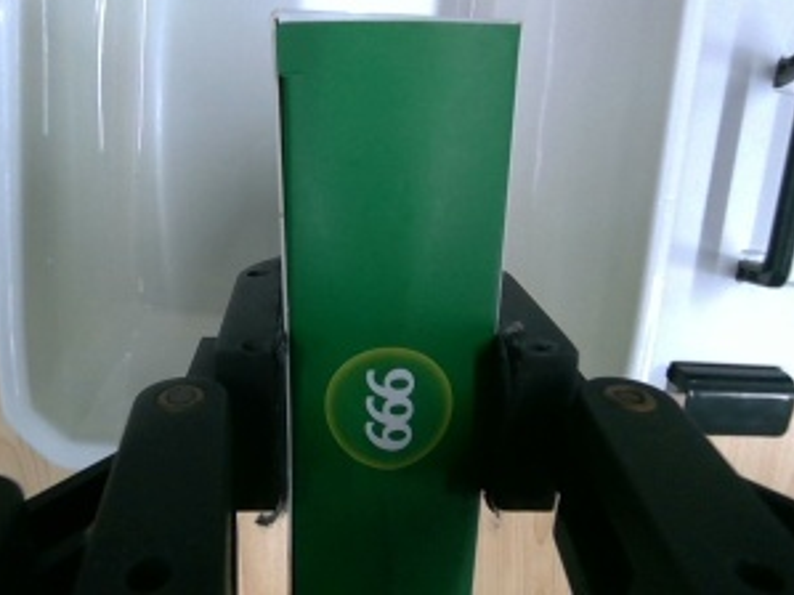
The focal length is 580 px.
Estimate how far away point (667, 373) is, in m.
0.287
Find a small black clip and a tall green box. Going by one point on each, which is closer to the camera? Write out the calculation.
Small black clip: pixel (728, 397), depth: about 28.2 cm
Tall green box: pixel (397, 264), depth: about 7.8 cm
Compare the depths: 7.8 < 28.2
Closer to the camera: tall green box
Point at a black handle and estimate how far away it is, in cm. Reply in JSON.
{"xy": [790, 163], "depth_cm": 24.2}
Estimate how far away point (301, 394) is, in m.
0.082
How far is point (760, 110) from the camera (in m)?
0.273
